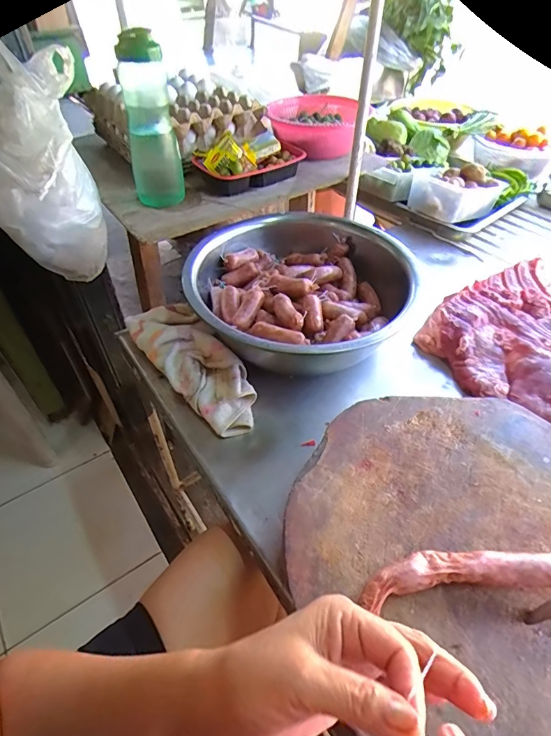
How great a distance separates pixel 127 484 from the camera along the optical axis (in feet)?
4.244

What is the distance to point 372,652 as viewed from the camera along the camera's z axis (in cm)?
23.7

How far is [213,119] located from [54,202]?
0.368 meters

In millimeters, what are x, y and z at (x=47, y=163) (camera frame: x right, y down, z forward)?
(-351, -315, 659)

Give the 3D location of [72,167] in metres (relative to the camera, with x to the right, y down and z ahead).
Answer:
(-0.334, -0.329, 0.704)

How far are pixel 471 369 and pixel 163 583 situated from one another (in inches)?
21.33

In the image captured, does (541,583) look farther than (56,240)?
No

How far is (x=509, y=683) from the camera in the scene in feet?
1.108

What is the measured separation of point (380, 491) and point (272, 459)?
0.177 metres

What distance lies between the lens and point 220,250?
0.763m

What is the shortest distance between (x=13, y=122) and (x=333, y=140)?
605 mm

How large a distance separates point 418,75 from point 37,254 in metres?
1.283

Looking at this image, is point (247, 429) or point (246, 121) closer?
point (247, 429)

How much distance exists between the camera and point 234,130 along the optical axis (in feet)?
2.963

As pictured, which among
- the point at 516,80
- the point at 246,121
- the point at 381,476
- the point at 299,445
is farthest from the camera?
the point at 516,80

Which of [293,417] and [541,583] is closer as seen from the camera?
[541,583]

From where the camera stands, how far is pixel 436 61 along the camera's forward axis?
1311mm

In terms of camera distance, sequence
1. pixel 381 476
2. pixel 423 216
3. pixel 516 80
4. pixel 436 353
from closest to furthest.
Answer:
pixel 381 476 → pixel 436 353 → pixel 423 216 → pixel 516 80

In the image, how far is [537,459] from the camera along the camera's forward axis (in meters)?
0.481

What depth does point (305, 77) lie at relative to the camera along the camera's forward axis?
123.1 centimetres

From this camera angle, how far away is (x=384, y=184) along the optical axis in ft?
3.346

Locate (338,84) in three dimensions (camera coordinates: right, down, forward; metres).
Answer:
(0.189, -0.850, 1.284)

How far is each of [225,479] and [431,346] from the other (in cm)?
41.4
